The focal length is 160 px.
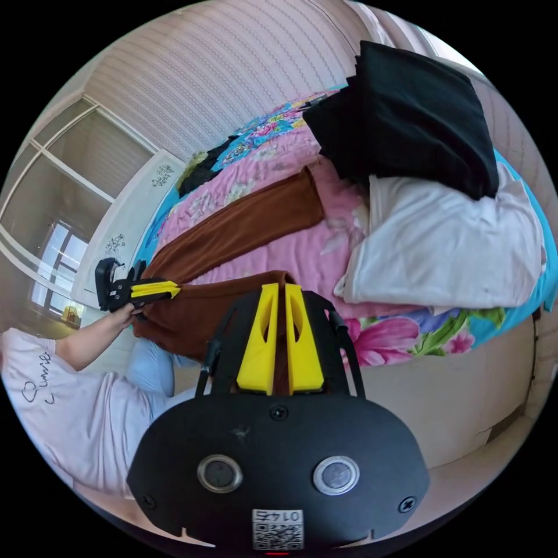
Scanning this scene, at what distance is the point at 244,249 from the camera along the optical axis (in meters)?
0.375

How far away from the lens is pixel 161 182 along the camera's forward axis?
1.320 m

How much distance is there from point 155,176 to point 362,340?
224.3cm

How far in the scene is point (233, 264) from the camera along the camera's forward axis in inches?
15.23

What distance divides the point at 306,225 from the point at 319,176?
0.544 feet

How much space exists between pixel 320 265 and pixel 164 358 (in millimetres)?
723

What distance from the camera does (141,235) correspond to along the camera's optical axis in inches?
46.31

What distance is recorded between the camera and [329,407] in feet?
0.147

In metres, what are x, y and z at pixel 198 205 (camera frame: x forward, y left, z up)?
(0.701, 0.412, 0.400)

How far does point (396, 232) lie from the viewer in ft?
0.632

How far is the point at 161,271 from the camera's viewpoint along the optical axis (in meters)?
0.598

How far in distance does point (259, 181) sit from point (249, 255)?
1.013ft

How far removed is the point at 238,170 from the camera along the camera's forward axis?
24.28 inches

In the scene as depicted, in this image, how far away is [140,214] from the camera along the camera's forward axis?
3.792 ft

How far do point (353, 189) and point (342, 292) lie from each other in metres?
0.228

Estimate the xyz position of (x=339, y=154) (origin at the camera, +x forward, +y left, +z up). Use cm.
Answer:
(22.5, -10.4, 23.2)

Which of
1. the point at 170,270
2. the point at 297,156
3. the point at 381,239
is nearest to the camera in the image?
the point at 381,239

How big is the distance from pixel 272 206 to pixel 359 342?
0.360 meters

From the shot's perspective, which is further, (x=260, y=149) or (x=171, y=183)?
(x=171, y=183)

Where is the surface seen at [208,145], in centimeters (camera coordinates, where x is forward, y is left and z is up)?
(139.3, 85.0, 165.9)

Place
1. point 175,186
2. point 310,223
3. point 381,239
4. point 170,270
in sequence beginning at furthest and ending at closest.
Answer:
1. point 175,186
2. point 170,270
3. point 310,223
4. point 381,239

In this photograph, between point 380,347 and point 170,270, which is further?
point 170,270
